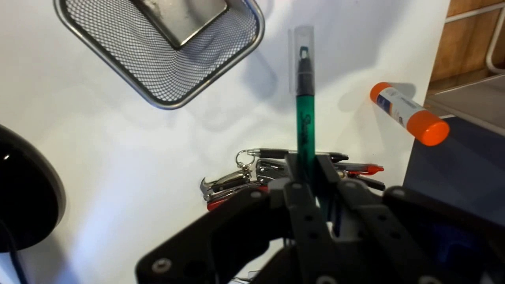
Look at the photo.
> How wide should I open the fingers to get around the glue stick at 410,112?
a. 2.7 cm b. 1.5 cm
a. 2.7 cm
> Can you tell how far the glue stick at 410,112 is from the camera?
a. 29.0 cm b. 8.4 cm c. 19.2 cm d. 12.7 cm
a. 29.0 cm
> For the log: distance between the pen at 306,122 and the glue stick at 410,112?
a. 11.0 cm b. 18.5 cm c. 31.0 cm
b. 18.5 cm
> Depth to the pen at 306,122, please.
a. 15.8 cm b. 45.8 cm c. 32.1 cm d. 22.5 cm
a. 15.8 cm
